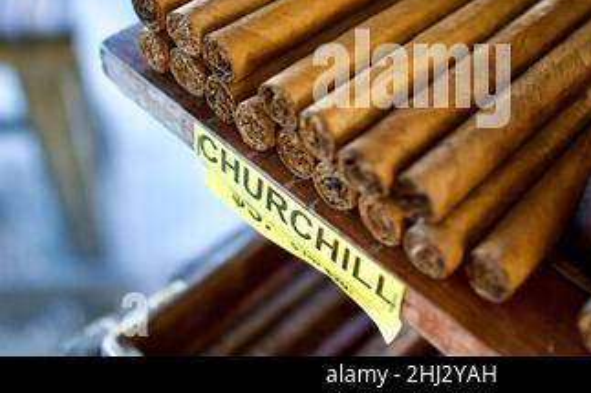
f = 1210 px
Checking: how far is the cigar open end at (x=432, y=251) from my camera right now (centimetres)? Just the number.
44.2

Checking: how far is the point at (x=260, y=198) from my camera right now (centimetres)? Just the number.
49.5

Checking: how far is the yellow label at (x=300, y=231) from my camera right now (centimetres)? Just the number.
48.5

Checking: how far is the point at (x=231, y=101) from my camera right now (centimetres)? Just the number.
49.1

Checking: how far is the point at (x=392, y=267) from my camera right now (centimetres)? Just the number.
45.6

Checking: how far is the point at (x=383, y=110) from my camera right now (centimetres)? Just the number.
46.9

